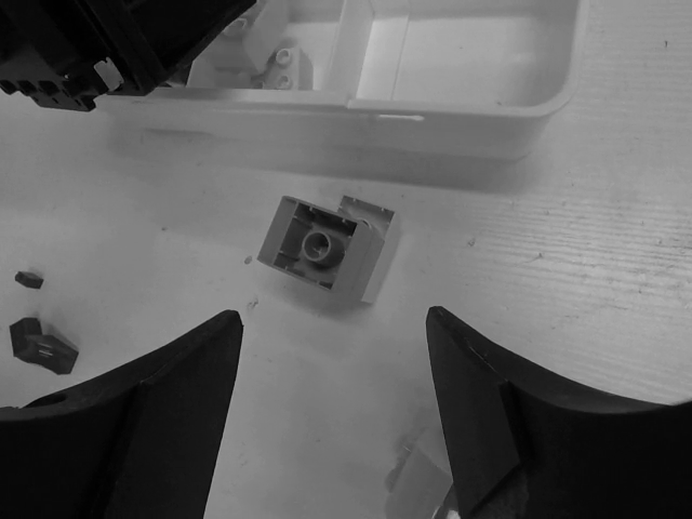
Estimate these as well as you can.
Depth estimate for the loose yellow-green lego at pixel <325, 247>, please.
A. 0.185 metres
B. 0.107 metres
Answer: A
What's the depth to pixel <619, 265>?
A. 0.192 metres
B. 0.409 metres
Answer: A
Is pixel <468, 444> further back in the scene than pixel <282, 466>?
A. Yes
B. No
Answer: B
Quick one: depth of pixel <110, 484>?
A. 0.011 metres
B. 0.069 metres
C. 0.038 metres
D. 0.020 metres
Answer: B
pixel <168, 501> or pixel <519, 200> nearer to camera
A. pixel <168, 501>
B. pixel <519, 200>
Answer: A
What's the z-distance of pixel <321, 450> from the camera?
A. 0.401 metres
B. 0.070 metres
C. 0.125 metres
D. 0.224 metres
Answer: D
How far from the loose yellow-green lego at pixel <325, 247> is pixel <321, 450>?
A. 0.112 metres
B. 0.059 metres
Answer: A
